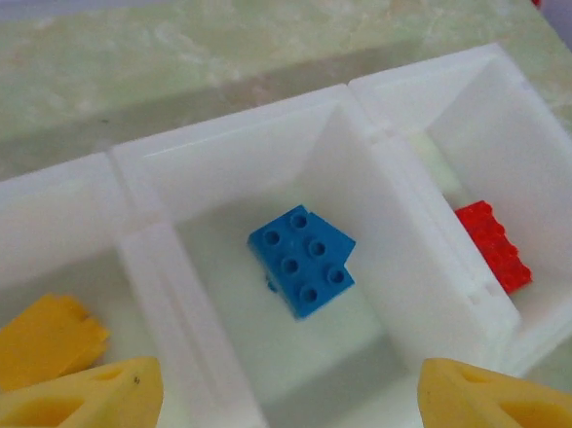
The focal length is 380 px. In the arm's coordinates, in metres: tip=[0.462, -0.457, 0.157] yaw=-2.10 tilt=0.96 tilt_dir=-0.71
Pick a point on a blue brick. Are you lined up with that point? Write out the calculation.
Blue brick: at (301, 252)
Where the gripper would land if it went straight down: (234, 380)
Gap right in the image: about 0.022 m
Gap up in the image: about 0.056 m
Image right, in the arm's axes = (cos(yaw), sin(yaw)) = (cos(-2.10), sin(-2.10)) = (-0.505, -0.863)
Image up, in the arm's axes = (-sin(yaw), cos(yaw)) = (0.863, -0.505)
Move = gap right * image right + gap up * image up = 0.022 * (-0.505, -0.863) + 0.056 * (0.863, -0.505) = (0.037, -0.047) m
New position = tip + move = (0.462, -0.457) + (0.037, -0.047) = (0.499, -0.504) m
Distance to move = sqrt(0.037^2 + (-0.047)^2) = 0.060 m
Lined up (within 0.02 m)? 0.060 >= 0.02, so no
